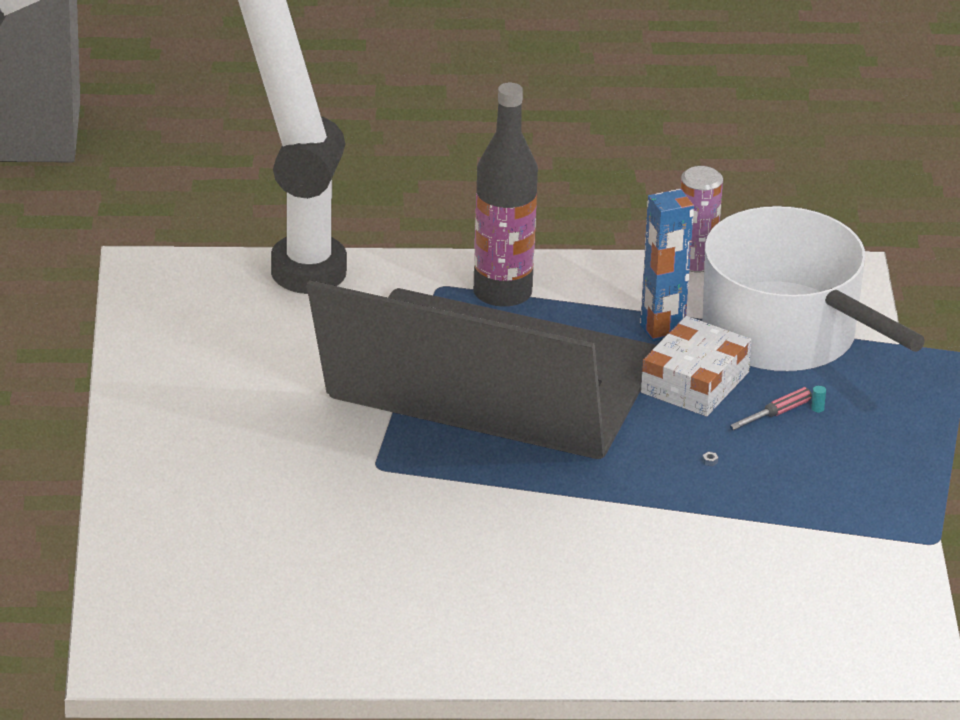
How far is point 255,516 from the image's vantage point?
4884mm

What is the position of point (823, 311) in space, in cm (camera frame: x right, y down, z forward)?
(42.5, -6.0, 511.2)

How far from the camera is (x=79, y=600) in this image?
15.576 ft

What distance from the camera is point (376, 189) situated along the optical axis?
7093 mm

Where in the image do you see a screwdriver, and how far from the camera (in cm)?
(778,407), 506.6 cm

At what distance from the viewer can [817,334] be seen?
5.130 meters

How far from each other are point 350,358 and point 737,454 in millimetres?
483

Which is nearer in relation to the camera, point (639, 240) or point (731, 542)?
point (731, 542)

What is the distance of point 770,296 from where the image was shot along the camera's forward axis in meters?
5.089

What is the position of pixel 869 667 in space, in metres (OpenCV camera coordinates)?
(0.442, 0.349, 4.690)

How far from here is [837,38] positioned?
754.5cm

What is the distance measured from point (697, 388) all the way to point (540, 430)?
0.694 feet

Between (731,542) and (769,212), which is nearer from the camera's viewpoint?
(731,542)

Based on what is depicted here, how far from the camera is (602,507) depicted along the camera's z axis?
4918 millimetres

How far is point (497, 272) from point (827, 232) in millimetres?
422

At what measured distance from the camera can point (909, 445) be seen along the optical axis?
5034mm

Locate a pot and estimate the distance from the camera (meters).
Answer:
(790,287), 5.296 meters

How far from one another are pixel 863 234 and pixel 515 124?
1.998 meters
